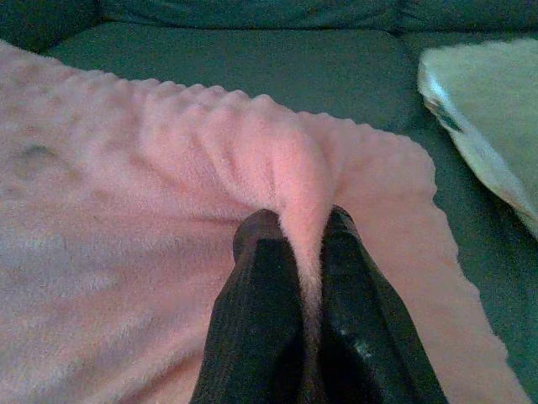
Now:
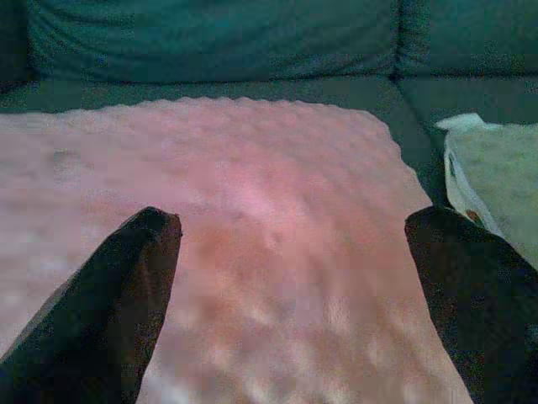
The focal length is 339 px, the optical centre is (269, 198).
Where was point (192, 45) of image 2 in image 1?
out of view
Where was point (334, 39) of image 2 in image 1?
out of view
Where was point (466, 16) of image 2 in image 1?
out of view
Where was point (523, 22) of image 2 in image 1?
out of view
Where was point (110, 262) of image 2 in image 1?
on the gripper
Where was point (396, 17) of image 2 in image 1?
out of view
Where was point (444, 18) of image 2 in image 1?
out of view
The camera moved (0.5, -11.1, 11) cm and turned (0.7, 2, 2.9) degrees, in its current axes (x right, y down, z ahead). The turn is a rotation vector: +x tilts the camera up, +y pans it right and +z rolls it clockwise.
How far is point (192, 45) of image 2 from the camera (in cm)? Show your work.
Match in image 1: out of view, so can't triangulate
Depth by eye ≈ 38.2 cm
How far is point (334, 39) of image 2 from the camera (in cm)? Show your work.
Match in image 1: out of view, so can't triangulate
Depth by eye ≈ 39.2 cm
